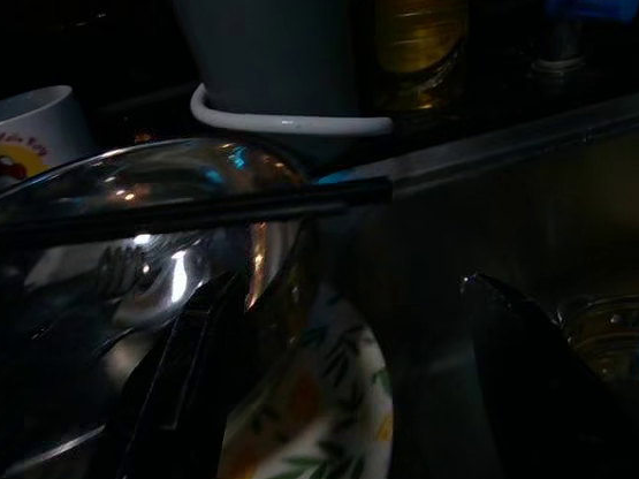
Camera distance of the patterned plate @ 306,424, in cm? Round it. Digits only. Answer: 17
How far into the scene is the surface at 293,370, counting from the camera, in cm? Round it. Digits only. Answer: 19
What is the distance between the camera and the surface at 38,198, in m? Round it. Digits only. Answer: 0.20
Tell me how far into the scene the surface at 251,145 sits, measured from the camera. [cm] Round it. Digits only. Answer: 19
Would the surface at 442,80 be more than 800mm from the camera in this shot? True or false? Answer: false
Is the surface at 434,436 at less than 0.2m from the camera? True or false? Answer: false
